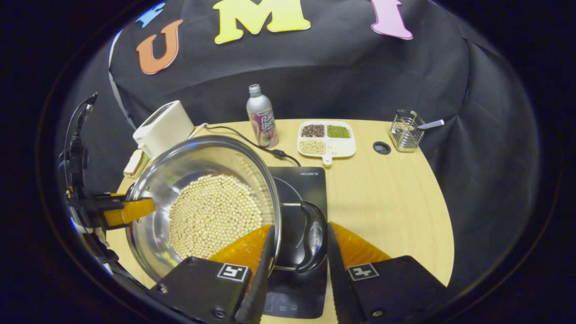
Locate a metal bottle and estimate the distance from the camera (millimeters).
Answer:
[261,116], 385 millimeters

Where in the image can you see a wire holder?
(406, 131)

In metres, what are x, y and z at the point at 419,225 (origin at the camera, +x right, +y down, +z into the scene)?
(0.273, 0.153, 0.234)

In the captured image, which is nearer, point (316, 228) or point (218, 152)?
point (316, 228)

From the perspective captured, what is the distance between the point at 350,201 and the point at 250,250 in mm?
266

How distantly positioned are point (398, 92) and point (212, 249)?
765mm

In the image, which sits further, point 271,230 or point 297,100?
point 297,100

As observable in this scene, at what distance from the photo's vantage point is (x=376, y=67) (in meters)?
0.435

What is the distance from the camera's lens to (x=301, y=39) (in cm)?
40.9

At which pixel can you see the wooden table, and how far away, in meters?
[391, 204], 0.287 meters

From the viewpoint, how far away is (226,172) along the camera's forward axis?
10.11 inches

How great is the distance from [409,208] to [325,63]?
22.33 inches

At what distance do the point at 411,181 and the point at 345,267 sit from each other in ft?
1.195

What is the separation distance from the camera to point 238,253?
9.1 centimetres

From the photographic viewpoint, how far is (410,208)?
0.268 m

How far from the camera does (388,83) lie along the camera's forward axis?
471 mm

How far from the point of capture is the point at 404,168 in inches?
13.60

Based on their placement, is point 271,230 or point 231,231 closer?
point 271,230

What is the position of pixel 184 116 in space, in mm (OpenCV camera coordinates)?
(-422, -206, 542)

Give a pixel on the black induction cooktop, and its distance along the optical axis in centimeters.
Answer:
(295,285), 16.7 centimeters

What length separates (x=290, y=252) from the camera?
213mm
